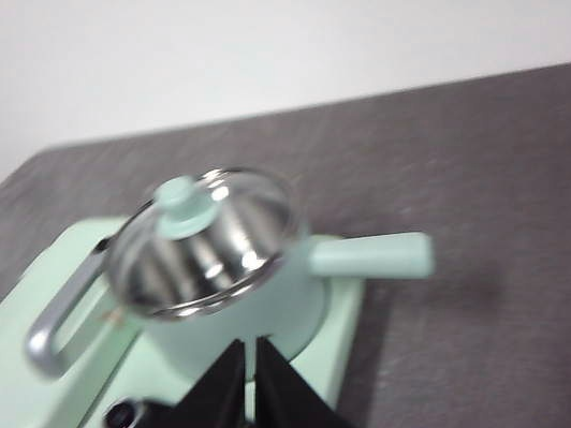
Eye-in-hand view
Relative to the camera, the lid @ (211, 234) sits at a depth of 35cm.
